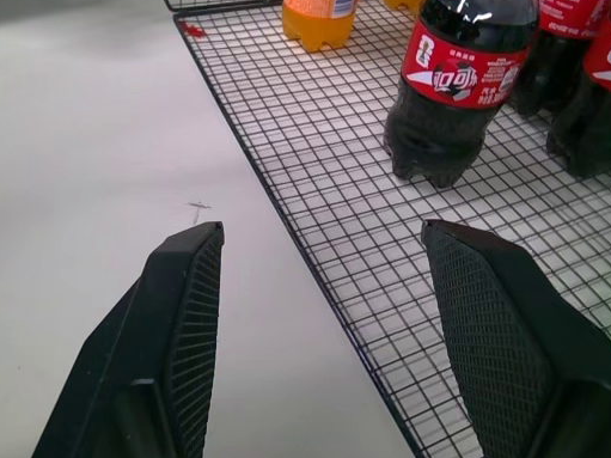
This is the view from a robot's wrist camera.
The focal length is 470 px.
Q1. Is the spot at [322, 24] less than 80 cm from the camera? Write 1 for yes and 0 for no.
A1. 1

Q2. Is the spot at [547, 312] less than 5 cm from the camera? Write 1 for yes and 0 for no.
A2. 0

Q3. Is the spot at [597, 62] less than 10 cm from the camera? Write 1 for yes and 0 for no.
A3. 0

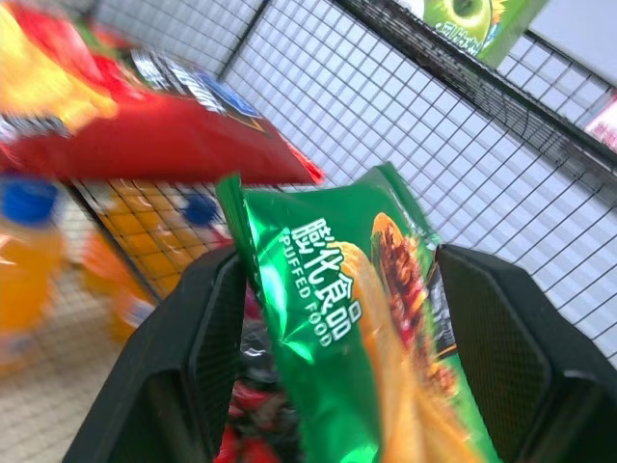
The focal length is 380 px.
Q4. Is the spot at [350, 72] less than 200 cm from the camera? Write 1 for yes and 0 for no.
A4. 1

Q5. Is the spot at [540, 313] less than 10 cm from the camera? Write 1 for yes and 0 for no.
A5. 1

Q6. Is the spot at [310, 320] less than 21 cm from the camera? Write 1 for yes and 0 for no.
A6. 1

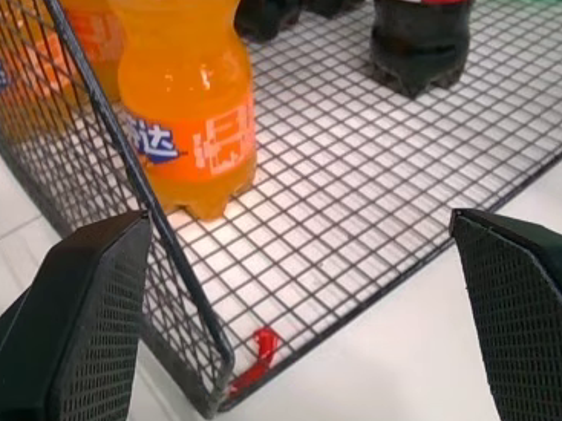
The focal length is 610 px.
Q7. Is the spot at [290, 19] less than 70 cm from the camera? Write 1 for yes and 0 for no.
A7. 1

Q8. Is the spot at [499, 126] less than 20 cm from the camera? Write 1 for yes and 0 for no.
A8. 0

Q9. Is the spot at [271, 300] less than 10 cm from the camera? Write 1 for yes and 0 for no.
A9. 0

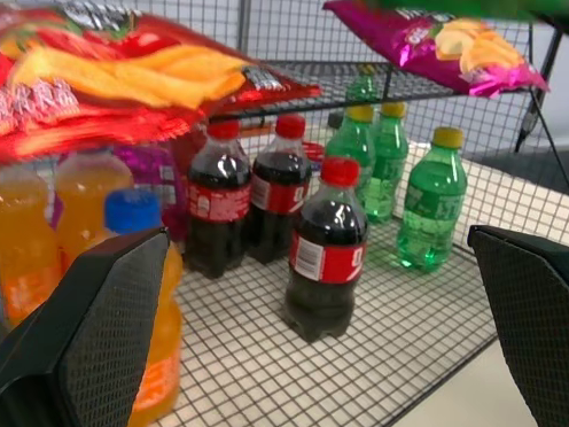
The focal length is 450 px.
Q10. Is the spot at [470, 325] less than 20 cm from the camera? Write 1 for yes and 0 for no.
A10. 0

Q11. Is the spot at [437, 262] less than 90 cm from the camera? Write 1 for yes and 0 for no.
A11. 1

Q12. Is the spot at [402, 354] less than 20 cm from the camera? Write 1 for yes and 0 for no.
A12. 0

